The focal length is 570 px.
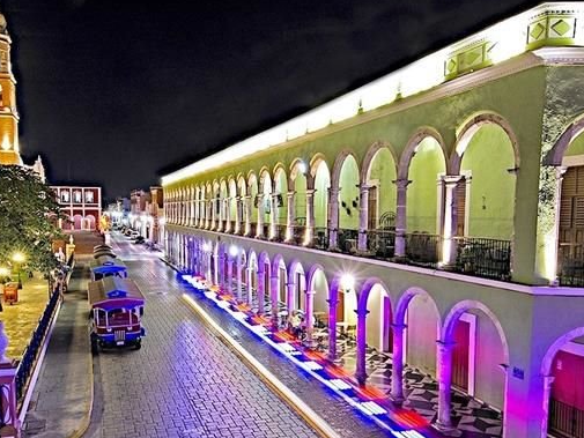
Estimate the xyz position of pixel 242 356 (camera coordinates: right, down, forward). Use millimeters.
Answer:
(-1719, 4768, 19306)

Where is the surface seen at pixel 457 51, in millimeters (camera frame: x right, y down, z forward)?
(3526, -3543, 12661)

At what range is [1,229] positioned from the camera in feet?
65.4

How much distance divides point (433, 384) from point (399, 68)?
8.70m

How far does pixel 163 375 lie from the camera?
17.1 metres

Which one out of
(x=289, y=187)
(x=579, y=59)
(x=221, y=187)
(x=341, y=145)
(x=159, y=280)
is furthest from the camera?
(x=159, y=280)

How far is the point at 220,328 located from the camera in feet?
77.9

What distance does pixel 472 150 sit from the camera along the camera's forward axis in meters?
15.1

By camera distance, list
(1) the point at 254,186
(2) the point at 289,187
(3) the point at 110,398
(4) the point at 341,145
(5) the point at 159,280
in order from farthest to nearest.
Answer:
1. (5) the point at 159,280
2. (1) the point at 254,186
3. (2) the point at 289,187
4. (4) the point at 341,145
5. (3) the point at 110,398

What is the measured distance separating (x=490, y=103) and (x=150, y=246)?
70140mm

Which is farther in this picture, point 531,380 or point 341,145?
point 341,145

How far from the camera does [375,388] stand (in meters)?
15.6

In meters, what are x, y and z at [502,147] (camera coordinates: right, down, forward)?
(5.05, -1.69, 14.05)

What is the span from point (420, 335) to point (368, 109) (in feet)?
23.3

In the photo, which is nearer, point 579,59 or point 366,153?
point 579,59

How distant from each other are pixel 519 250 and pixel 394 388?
577 centimetres

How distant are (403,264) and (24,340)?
15.2 meters

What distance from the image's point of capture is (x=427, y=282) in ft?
43.7

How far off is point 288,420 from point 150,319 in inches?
562

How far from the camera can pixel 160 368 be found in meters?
17.9

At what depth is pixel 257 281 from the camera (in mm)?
26869

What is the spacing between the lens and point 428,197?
16.8 meters

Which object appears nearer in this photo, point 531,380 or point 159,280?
point 531,380
